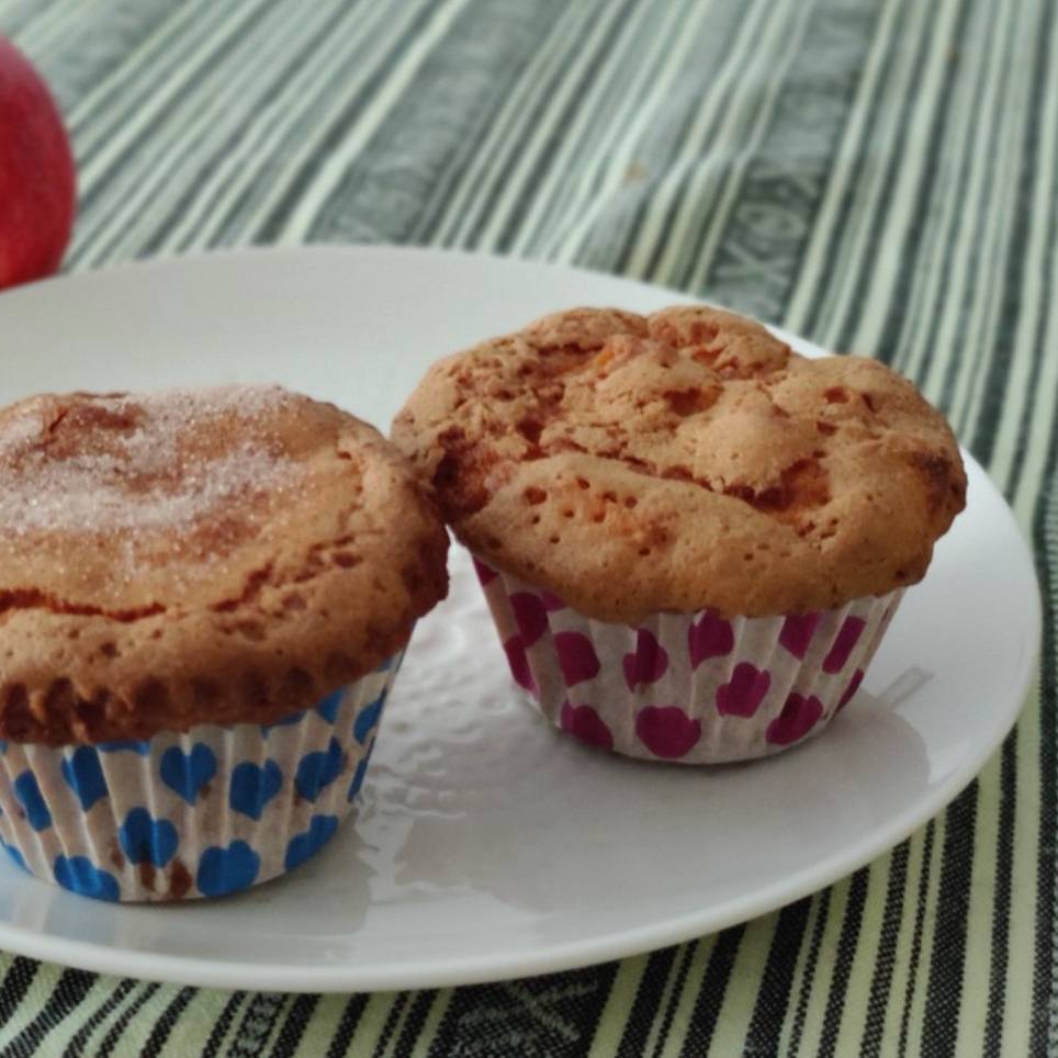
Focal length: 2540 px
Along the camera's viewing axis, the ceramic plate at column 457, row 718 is 38.4 centimetres out.
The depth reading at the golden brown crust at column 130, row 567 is 33.4 centimetres.
